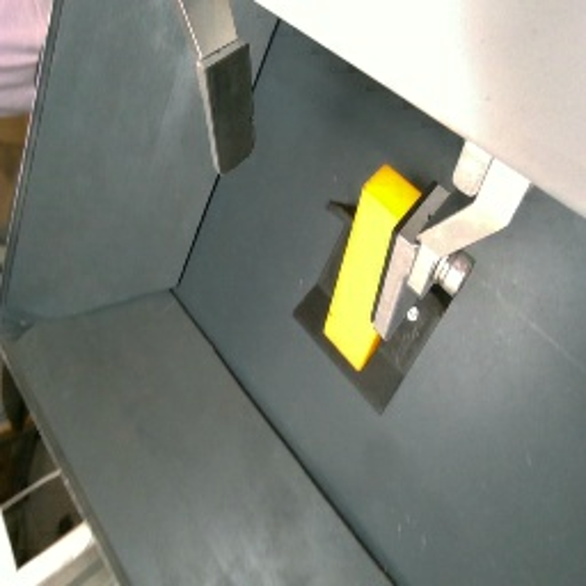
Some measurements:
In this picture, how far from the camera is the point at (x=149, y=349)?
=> about 19.2 in
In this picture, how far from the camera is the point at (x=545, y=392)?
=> about 12.2 in
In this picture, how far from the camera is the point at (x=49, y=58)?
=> about 15.0 in
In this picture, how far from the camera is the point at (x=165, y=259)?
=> about 19.4 in
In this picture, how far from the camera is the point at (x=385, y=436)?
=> about 15.2 in
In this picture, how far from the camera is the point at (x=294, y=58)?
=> about 15.8 in
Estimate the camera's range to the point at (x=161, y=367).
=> about 18.8 in
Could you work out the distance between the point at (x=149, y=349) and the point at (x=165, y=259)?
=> about 3.7 in
